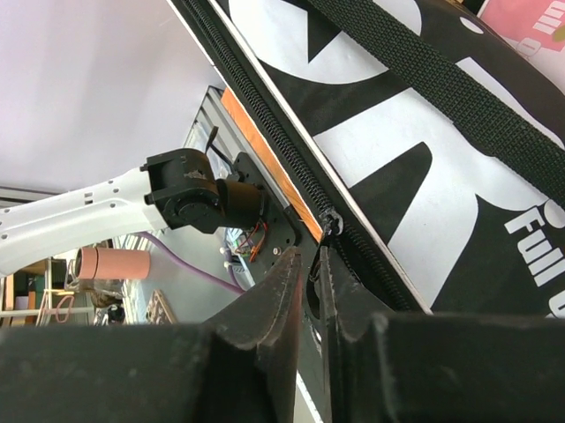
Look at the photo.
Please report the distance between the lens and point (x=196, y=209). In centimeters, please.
~43.1 cm

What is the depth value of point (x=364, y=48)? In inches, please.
~6.9 in

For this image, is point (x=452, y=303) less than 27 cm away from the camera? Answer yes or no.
yes

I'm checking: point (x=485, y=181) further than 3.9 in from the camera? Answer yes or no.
yes

